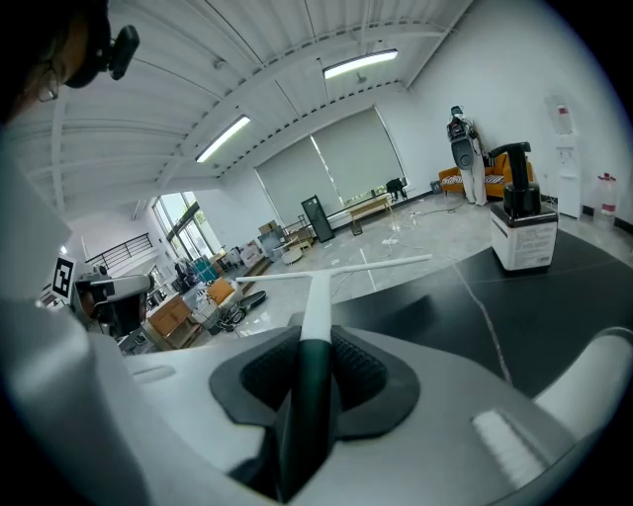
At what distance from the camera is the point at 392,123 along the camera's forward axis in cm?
278.1

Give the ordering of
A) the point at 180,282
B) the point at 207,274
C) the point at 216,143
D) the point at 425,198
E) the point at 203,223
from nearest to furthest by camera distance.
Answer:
the point at 216,143 → the point at 425,198 → the point at 207,274 → the point at 203,223 → the point at 180,282

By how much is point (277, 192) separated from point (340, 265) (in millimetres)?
3121

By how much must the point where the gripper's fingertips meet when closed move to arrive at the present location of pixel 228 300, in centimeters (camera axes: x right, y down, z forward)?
(-143.2, 74.0, 214.0)

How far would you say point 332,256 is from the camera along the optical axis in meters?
2.583

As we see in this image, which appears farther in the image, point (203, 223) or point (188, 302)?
point (203, 223)

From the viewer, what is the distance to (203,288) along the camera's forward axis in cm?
251.8

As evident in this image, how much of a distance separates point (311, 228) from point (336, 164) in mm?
1887

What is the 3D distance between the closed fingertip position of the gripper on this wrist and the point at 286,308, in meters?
1.832

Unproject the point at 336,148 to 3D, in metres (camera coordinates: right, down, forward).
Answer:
(0.564, -2.729, 3.403)

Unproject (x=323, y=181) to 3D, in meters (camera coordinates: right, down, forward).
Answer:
(0.240, -1.960, 3.814)

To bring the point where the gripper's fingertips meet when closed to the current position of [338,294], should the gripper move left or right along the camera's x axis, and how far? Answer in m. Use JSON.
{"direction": "right", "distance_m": 0.260}

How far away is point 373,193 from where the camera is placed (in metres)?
3.762

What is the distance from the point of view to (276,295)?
7.345ft

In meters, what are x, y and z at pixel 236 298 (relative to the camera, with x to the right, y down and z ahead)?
(-1.361, 0.791, 2.380)

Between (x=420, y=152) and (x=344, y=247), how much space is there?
3301mm

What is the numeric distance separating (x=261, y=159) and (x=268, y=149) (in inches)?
13.28

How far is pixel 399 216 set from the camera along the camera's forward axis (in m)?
2.848

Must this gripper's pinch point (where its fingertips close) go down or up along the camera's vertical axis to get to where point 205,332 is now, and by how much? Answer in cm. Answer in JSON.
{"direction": "down", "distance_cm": 128.5}

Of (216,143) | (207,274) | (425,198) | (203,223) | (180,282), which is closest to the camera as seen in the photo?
(216,143)

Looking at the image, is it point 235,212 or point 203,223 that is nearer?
point 235,212

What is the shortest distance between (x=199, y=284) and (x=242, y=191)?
4577mm

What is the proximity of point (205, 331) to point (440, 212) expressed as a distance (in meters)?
4.526

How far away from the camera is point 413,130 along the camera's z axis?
272.6 centimetres

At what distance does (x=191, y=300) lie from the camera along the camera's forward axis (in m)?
3.796

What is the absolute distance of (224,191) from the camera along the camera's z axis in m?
4.168

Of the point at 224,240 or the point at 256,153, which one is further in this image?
the point at 224,240
